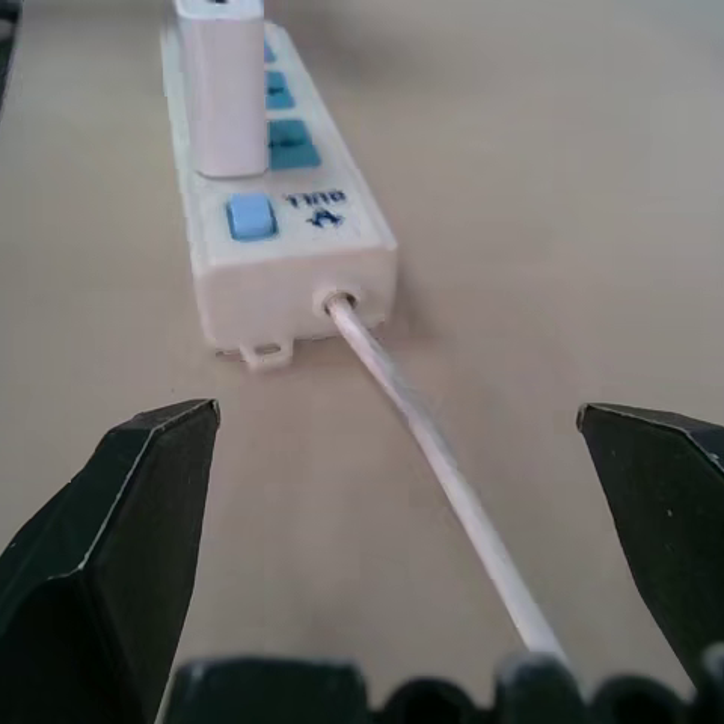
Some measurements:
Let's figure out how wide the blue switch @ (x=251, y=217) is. about 1.3cm
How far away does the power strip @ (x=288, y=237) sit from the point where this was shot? about 17.1cm
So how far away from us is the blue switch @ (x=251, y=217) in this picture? about 17.0cm
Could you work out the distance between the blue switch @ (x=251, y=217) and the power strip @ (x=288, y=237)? about 1.2cm
